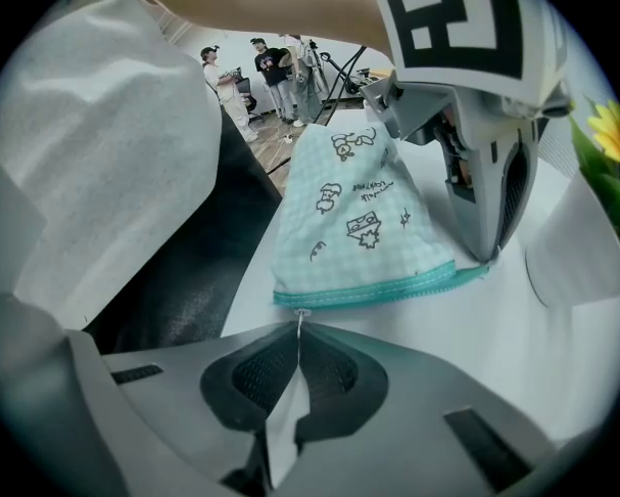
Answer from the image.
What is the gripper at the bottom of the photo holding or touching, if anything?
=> The pouch's zipper pull
Who's farther from the camera here, pixel [404, 149] or the mint-green checked pouch seen at [356, 218]?
=> Pixel [404, 149]
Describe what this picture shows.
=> Two grippers are working on a light green checked zip pouch with cartoon drawings on a white table, with a white pot of yellow flowers to the right and people standing in the background.
